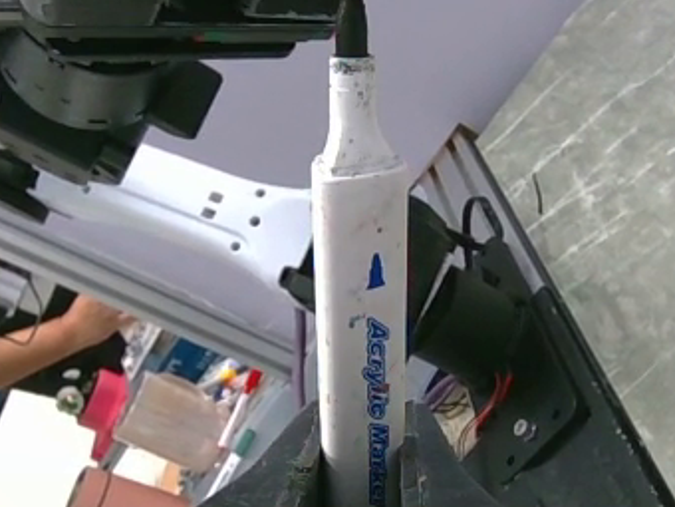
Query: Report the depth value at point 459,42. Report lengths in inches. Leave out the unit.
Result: 27.4
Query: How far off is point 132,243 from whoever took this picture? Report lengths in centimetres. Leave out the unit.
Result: 75.9
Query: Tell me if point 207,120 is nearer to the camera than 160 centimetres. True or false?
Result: True.
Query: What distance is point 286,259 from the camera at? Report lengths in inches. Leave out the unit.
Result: 17.4
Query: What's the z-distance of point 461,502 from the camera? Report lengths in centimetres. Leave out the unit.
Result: 9.2
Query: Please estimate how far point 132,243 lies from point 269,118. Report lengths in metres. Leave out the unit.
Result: 0.178
